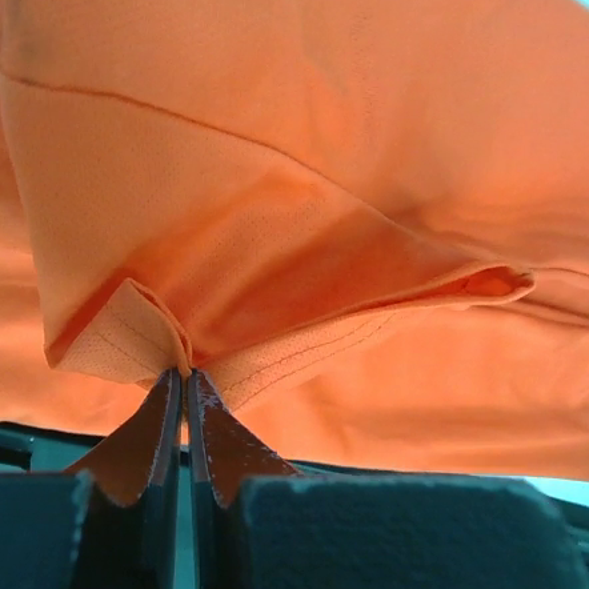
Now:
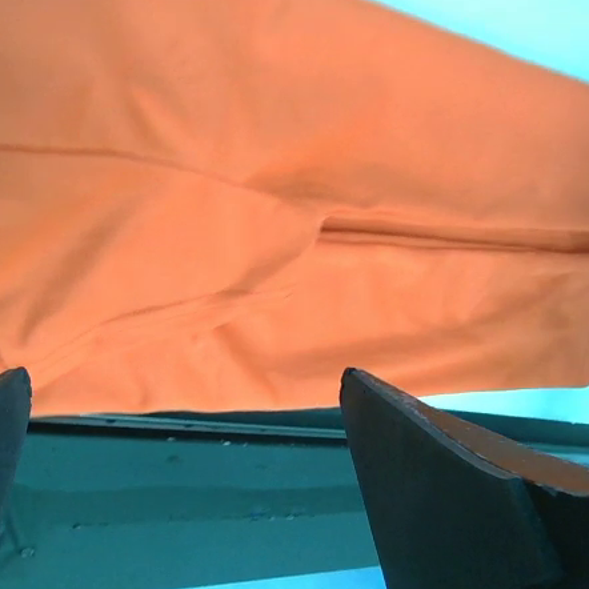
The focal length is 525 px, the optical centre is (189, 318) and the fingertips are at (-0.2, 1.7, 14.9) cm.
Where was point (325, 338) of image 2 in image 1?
[417, 399]
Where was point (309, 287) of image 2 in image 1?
[417, 344]
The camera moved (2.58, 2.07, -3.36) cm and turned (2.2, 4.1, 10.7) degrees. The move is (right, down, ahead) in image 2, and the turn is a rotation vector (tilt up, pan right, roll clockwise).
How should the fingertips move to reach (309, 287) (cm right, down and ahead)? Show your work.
In image 1: (417, 344)
Lens distortion: small
Corrected for the turn = (417, 344) rotated by (-2.2, -4.1, -10.7) degrees = (377, 325)
Parallax in x = 377 − 309 = 68 px
Pixels from centre = 377 − 189 = 188 px
Depth = (focal length × move right − pixels from centre × move ahead) ÷ parallax = (525 × 2.58 − 188 × (-3.36)) ÷ 68 = (1354.5 − (-631.68)) ÷ 68 = 1986.18 ÷ 68 = 29.2 cm
Right of the camera = (x − centre x) × depth ÷ focal length = (309 − 189) × 29.2 ÷ 525 = 6.7 cm
Down from the camera = (y − centre y) × depth ÷ focal length = (287 − 318) × 29.2 ÷ 525 = -1.7 cm
Offset = (right, down, depth) − fingertips = (6.7, -1.7, 29.2) − (-0.2, 1.7, 14.9) = (6.9, -3.4, 14.3) cm
Between the fingers? no
